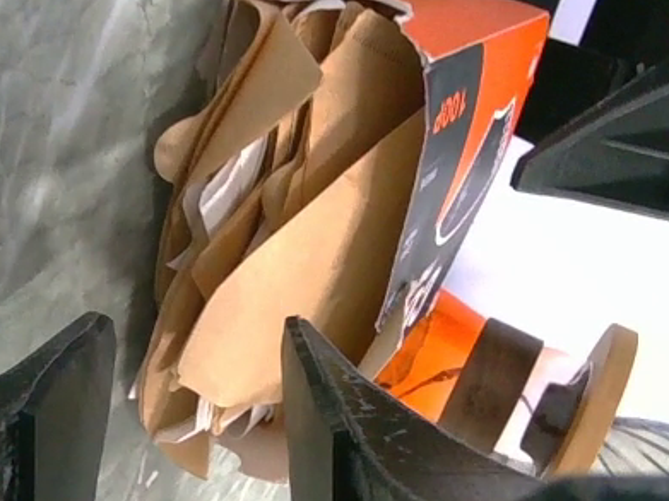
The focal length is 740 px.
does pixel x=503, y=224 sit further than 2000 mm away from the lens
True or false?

false

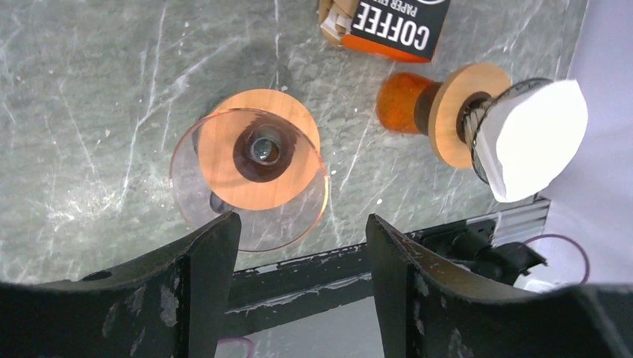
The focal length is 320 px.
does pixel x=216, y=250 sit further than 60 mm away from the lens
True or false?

true

